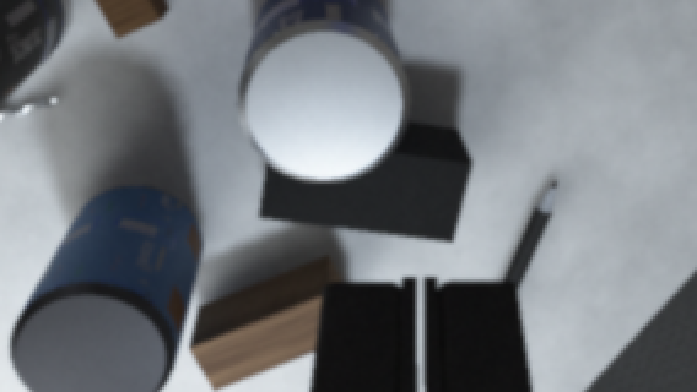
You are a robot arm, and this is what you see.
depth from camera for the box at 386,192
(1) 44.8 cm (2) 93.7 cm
(1)

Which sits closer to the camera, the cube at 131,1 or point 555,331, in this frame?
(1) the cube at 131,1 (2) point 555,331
(1)

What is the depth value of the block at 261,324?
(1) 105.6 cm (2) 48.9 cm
(2)

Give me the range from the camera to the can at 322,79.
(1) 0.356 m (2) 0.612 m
(1)

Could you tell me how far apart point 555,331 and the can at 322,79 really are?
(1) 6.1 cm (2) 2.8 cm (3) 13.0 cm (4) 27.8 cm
(4)

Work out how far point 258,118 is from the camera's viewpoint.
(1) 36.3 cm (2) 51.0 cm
(1)

